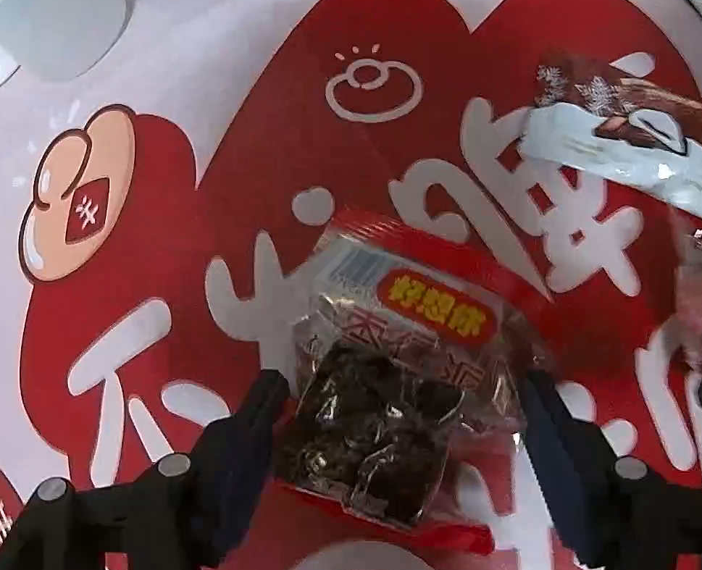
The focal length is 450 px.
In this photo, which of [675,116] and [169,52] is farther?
[169,52]

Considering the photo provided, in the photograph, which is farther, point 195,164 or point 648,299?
point 195,164

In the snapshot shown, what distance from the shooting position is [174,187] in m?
0.14

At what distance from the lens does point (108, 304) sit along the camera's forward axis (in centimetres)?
13.7

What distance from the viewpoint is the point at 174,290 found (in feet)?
0.44

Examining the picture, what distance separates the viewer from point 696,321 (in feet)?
0.33

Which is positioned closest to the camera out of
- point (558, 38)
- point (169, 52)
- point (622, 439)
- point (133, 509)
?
point (133, 509)

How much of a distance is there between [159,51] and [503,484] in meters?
0.20

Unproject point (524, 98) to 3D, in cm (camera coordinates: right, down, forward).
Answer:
(5.6, -6.1, 12.9)

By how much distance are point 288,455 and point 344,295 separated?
43mm

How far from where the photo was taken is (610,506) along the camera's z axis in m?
0.06

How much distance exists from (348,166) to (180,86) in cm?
7.7

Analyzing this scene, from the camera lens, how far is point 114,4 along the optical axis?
14.3 centimetres

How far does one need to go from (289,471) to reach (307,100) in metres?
0.11

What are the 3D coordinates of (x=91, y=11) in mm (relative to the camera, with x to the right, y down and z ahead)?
(-112, -110, 137)

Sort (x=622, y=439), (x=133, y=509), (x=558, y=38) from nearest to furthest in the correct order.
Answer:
(x=133, y=509) < (x=622, y=439) < (x=558, y=38)

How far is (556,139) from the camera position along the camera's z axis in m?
0.12

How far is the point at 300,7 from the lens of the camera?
148mm

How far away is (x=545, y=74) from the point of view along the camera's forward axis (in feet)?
0.43

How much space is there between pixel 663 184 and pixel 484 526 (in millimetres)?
116

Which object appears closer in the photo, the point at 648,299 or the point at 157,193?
the point at 648,299

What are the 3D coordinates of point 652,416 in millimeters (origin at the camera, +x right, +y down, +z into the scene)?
(88, 41, 107)

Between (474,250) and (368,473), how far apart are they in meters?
0.06
